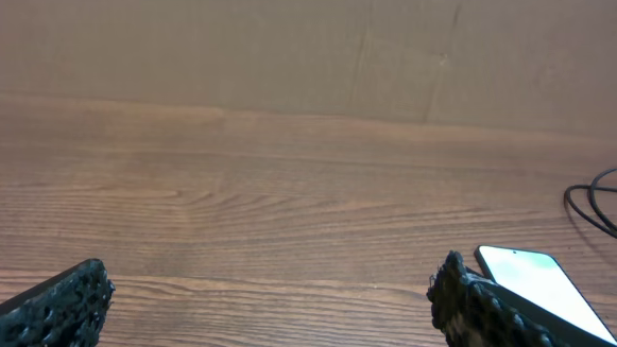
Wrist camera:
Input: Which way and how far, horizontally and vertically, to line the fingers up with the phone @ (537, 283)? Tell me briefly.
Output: 23.7 centimeters right and 16.9 centimeters down.
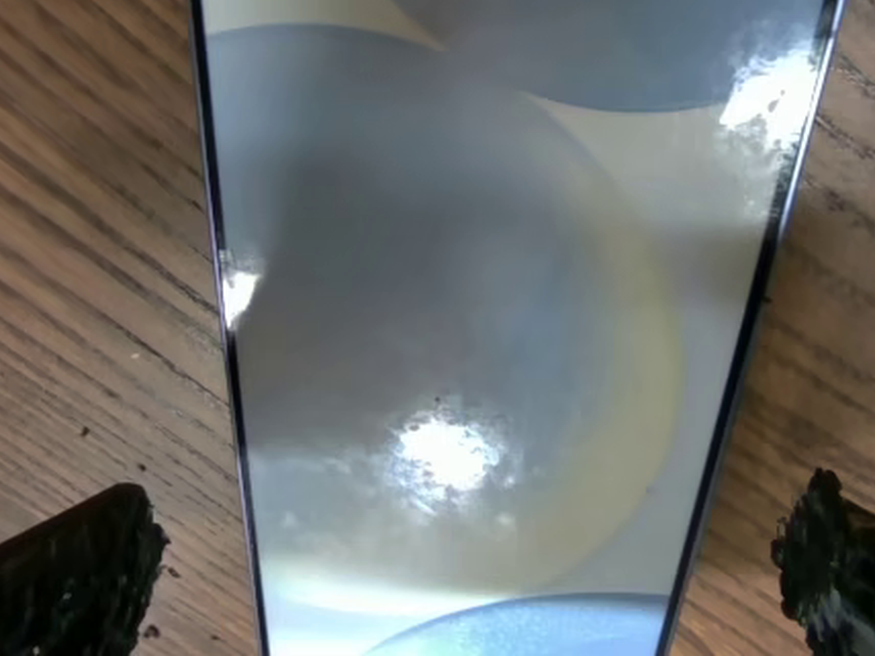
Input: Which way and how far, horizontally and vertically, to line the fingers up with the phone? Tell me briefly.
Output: 0.4 centimeters right and 3.2 centimeters up.
